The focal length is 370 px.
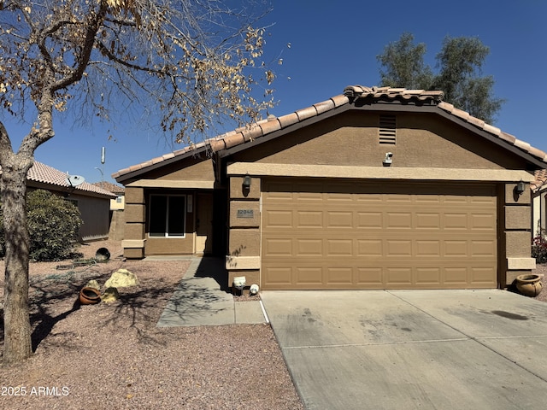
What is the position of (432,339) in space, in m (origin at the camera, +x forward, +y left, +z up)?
(5.06, -2.19, -1.86)

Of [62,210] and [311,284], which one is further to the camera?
[62,210]

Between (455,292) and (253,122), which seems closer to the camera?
(253,122)

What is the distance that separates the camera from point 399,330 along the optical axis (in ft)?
17.7

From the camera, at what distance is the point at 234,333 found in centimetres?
525

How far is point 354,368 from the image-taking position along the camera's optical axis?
164 inches

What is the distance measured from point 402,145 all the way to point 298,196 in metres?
2.53

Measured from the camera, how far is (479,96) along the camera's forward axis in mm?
25125

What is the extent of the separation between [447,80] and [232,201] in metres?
24.1

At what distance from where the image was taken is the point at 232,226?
747 centimetres

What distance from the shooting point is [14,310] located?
4156 millimetres

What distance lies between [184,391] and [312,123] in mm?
5573

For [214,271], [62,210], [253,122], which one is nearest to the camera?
[253,122]

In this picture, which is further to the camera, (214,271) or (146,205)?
(146,205)

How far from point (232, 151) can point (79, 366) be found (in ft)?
14.8

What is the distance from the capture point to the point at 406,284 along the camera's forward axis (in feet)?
26.4

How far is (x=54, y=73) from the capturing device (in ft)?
17.2

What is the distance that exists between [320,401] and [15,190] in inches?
160

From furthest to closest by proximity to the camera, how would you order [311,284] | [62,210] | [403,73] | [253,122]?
1. [403,73]
2. [62,210]
3. [311,284]
4. [253,122]

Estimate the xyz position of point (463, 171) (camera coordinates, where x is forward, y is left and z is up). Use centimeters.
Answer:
(797, -413, 73)

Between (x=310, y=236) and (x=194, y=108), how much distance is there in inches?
140

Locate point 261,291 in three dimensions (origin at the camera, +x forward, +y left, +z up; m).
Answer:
(7.68, 0.24, -1.82)

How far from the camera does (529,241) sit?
8039 mm
